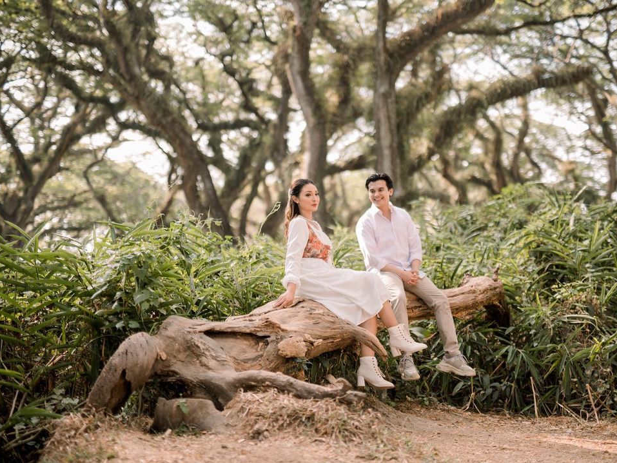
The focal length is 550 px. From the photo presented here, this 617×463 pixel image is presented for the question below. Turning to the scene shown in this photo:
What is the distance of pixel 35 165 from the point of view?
574 inches

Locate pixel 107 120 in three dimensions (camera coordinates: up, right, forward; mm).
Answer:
(2902, -5276, 14656)

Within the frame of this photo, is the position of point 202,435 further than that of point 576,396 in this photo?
No

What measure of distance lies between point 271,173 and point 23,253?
12.2 meters

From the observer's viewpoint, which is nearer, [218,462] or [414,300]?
[218,462]

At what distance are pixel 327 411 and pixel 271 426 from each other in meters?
0.34

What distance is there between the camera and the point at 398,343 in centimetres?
419

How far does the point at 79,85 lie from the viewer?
13.3 meters

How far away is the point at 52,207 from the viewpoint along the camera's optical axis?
1622 cm

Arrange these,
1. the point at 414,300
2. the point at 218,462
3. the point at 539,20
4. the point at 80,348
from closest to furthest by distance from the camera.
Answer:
1. the point at 218,462
2. the point at 80,348
3. the point at 414,300
4. the point at 539,20

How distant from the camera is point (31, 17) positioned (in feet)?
34.7

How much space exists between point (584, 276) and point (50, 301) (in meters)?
4.56

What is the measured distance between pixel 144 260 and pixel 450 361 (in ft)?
8.31

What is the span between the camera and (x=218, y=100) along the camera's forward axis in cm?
1585

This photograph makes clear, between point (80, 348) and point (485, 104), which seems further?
point (485, 104)

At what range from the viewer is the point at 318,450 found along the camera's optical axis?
2.83m

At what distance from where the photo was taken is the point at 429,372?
504cm

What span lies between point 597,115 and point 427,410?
34.9 feet

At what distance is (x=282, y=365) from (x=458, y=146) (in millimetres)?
12343

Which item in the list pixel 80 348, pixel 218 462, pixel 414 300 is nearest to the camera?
pixel 218 462

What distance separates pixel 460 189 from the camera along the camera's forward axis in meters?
14.6

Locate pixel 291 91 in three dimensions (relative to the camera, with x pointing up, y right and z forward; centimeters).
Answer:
(367, -45, 1457)

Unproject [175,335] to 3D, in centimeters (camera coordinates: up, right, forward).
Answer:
(-66, -84, 352)
